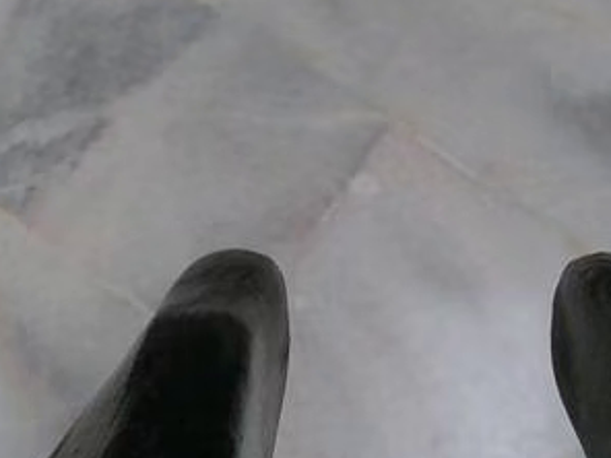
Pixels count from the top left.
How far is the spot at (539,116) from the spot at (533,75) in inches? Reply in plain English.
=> My estimate is 1.4 inches.
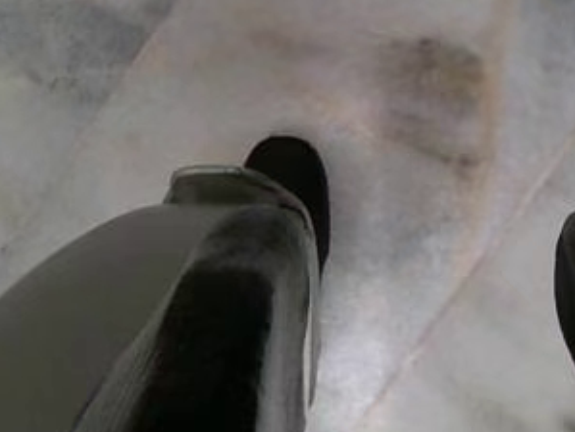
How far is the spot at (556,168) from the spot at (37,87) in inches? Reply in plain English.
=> My estimate is 16.9 inches.
